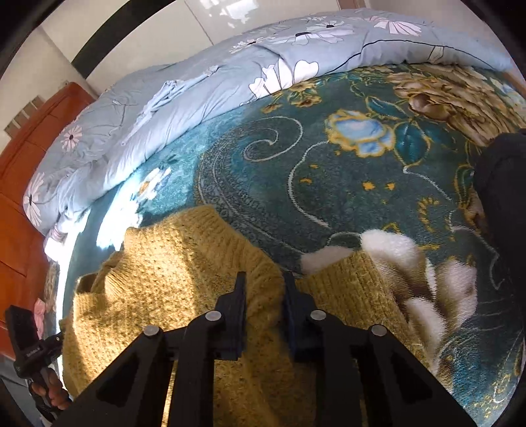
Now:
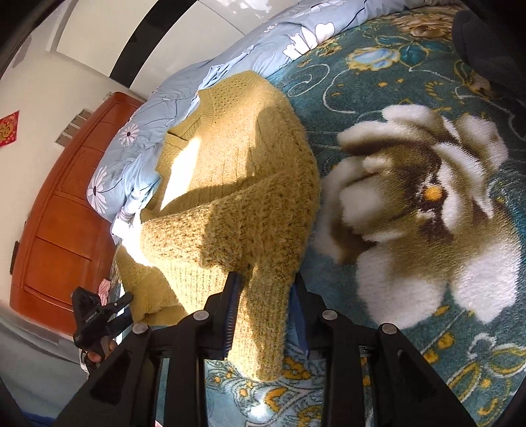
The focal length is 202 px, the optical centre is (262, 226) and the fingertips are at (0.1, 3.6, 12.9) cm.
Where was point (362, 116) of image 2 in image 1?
[335, 237]
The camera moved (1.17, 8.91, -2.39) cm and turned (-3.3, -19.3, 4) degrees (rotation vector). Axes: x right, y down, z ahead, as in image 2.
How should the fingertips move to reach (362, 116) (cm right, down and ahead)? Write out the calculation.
Match in image 1: (335, 237)
Lens distortion: too large to triangulate
Depth ~ 14.0 cm
Right of the camera ~ 8.6 cm
Down from the camera ~ -9.5 cm
Offset = (right, down, depth) - fingertips = (8.6, -9.5, 14.0) - (0.1, 3.6, 12.9) = (8.5, -13.1, 1.1) cm
Is that point where the fingertips would close? no
